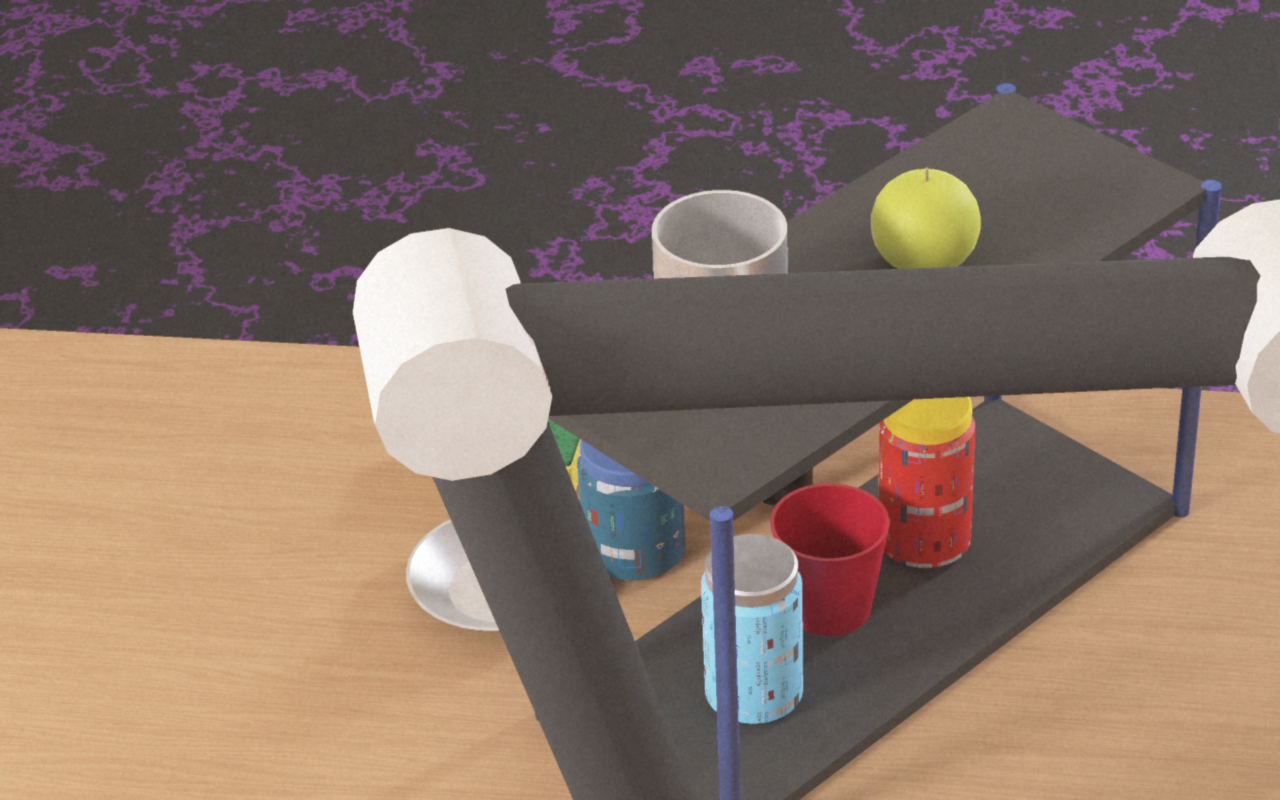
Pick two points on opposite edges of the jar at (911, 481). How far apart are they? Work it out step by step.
True size ≈ 7.1 cm
Endpoints: (879, 481), (972, 482)
Apparent size = √((972 - 879)² + (482 - 481)²) = 93 px
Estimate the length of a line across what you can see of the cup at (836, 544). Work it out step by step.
True size ≈ 11.2 cm
Endpoints: (817, 484), (862, 624)
Apparent size = √((862 - 817)² + (624 - 484)²) = 147 px
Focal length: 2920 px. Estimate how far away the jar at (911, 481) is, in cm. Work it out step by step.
Distance from the camera = focal length · true size / apparent size = 2920 · 7.1 / 93 = 222.9 cm
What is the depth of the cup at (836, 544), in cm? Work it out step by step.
Distance from the camera = focal length · true size / apparent size = 2920 · 11.2 / 147 = 222.5 cm
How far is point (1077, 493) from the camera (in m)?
2.342
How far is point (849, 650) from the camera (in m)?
2.210
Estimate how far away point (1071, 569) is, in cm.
227.1
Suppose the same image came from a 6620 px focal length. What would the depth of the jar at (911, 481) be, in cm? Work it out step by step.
Distance from the camera = focal length · true size / apparent size = 6620 · 7.1 / 93 = 505.4 cm
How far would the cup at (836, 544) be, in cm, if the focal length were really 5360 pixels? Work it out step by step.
Distance from the camera = focal length · true size / apparent size = 5360 · 11.2 / 147 = 408.4 cm
